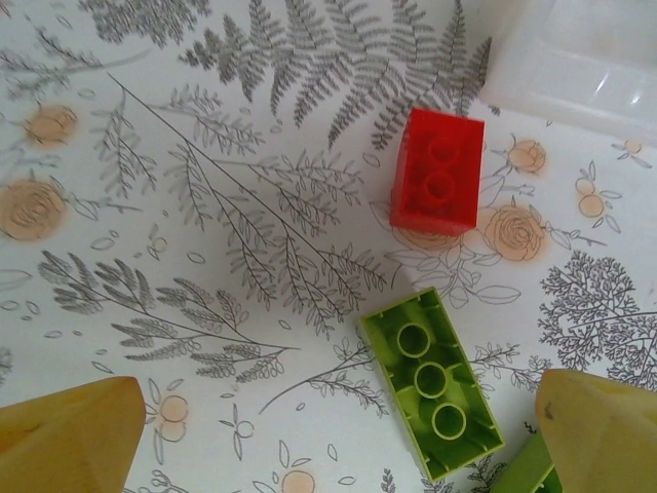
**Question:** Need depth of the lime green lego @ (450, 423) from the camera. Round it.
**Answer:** around 15 centimeters

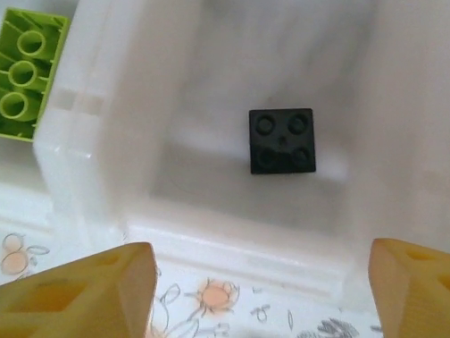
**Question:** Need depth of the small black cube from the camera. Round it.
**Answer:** around 17 centimeters

